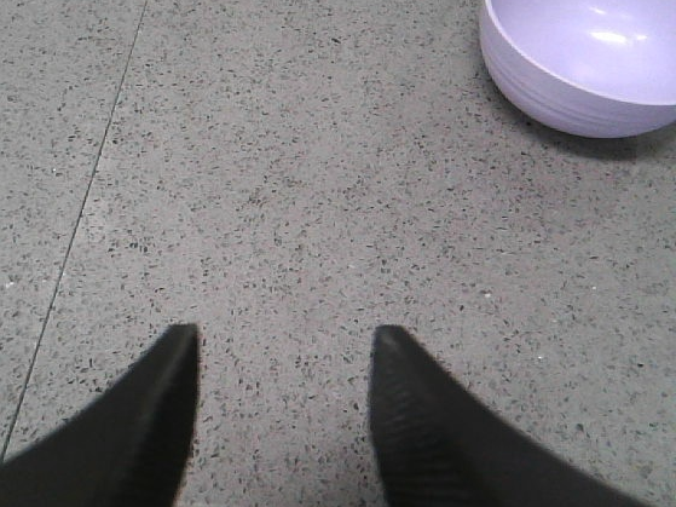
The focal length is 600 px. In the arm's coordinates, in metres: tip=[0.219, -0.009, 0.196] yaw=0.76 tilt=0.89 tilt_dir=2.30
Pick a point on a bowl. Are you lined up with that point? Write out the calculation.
Bowl: pixel (577, 21)
Where the gripper would land, going straight down: (265, 470)
Offset right in the picture ≈ 0.185 m
Offset up in the picture ≈ 0.260 m
Picture right, in the arm's axes = (cos(yaw), sin(yaw)) = (cos(0.76), sin(0.76)) = (0.725, 0.689)
Picture up, in the arm's axes = (-sin(yaw), cos(yaw)) = (-0.689, 0.725)
Move = offset right · picture right + offset up · picture up = 0.185 · (0.725, 0.689) + 0.260 · (-0.689, 0.725) = (-0.045, 0.316) m
New position = tip + move = (0.219, -0.009) + (-0.045, 0.316) = (0.174, 0.307) m
Distance to move = √((-0.045)² + 0.316²) = 0.319 m
Lined up (within 0.02 m)? 0.319 ≥ 0.02, so no
